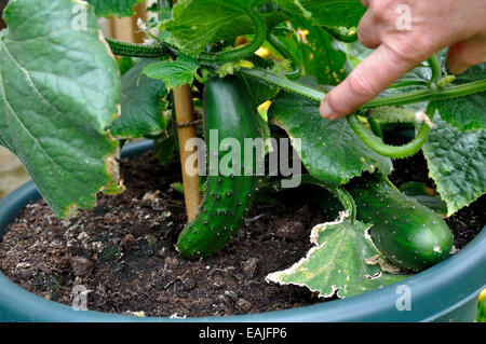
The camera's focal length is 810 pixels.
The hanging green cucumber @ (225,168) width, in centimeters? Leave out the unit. 3.5
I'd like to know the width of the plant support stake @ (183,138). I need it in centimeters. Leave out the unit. 1.2
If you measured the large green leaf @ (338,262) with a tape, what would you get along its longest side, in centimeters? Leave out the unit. 10.0
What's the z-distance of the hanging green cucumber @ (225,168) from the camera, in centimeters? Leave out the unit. 58.5
